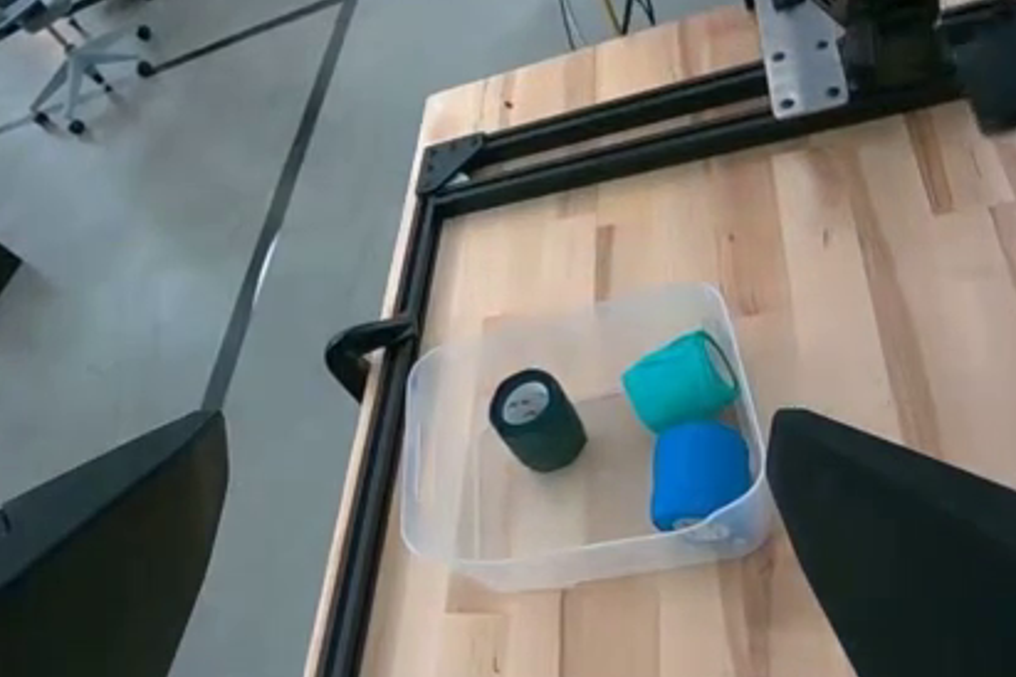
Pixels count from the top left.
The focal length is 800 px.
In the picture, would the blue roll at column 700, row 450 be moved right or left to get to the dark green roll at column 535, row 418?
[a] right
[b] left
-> [b] left
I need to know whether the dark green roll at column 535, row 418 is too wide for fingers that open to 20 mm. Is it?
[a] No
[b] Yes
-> [b] Yes
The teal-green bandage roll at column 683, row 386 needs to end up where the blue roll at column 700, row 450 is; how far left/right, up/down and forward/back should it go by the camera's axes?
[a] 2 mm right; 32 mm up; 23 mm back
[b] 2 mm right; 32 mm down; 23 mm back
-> [b] 2 mm right; 32 mm down; 23 mm back
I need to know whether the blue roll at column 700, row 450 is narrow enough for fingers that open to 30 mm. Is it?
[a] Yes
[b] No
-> [b] No
